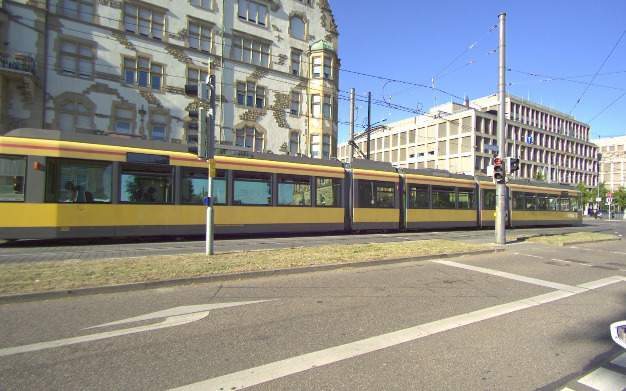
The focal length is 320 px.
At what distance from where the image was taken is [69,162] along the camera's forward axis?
11.2 m

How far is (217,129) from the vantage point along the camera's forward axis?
84.4ft

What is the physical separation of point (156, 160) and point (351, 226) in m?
8.60

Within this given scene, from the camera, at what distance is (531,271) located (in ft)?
22.6

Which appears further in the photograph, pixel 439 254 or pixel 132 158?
pixel 132 158

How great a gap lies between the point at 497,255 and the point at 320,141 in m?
22.3

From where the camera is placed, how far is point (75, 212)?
941cm

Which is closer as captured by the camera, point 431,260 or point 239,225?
point 431,260

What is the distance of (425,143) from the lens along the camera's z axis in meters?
71.1

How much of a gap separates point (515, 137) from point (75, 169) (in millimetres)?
79748

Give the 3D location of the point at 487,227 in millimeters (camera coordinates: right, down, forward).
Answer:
(10552, 1759, 19691)

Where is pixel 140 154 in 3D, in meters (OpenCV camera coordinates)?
(-5.60, -1.33, 10.29)

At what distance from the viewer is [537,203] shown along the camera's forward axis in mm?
23756

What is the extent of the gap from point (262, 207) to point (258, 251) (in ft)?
15.6

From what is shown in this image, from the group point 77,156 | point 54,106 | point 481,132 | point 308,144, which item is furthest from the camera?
point 481,132

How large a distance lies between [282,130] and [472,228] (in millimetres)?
17534

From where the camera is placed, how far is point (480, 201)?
20.1m

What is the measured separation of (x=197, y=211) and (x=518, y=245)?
37.1ft

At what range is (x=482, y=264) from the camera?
293 inches

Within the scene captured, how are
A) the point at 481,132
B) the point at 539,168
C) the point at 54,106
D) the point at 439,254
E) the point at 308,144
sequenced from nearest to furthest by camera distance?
the point at 439,254, the point at 54,106, the point at 308,144, the point at 481,132, the point at 539,168

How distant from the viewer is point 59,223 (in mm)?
9251

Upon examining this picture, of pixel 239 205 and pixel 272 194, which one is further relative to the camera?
pixel 272 194

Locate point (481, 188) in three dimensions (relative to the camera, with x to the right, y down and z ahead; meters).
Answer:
(10.44, -0.59, 20.20)
